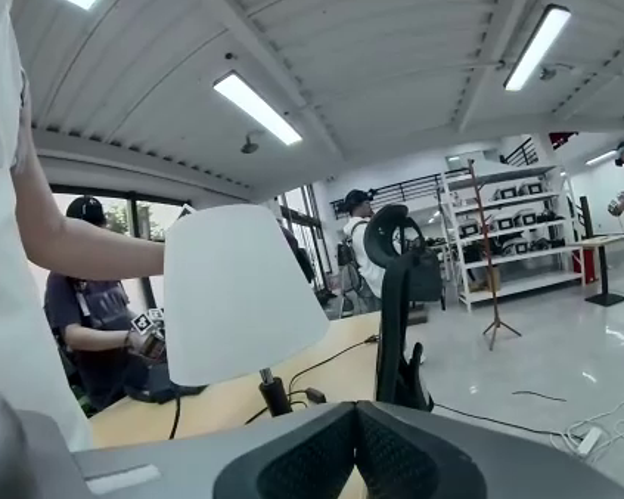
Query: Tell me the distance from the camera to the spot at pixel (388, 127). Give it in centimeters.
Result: Roughly 306.4 cm
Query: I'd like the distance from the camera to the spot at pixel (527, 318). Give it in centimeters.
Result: Roughly 162.6 cm
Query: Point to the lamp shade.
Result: (235, 290)
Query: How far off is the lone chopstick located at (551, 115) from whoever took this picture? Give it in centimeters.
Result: No lone chopstick in view, so I can't say.
